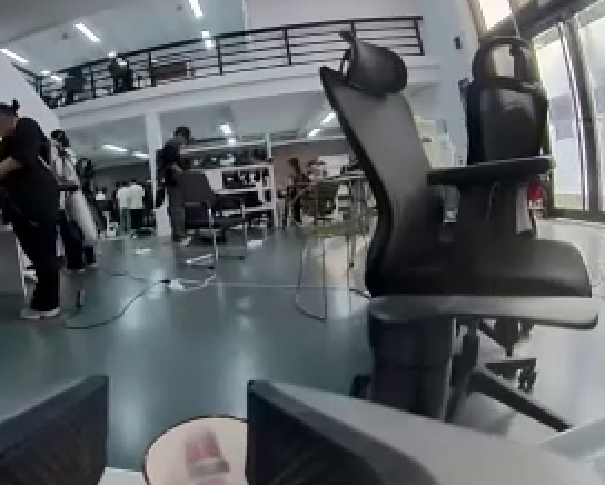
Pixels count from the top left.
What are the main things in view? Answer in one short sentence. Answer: Office chairs, several people, cables on the floor, a balcony with a railing, ceiling lights and large windows are in view.
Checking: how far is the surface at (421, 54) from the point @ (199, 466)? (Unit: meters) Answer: 6.82
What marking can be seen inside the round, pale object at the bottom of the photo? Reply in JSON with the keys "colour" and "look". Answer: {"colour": "red", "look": "blurry patch"}
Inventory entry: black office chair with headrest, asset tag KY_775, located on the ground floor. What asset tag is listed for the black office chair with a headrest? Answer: KY_775
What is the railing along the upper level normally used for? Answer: Keeping people from falling
